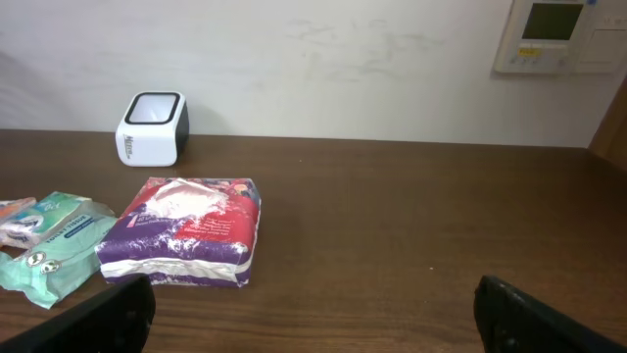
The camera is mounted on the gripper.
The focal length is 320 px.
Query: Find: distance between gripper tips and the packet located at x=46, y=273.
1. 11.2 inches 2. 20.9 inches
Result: 1. 11.2 inches
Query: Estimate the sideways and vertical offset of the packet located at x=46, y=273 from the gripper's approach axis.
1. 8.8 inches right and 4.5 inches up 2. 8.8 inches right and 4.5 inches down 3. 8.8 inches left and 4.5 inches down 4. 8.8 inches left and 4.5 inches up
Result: 3. 8.8 inches left and 4.5 inches down
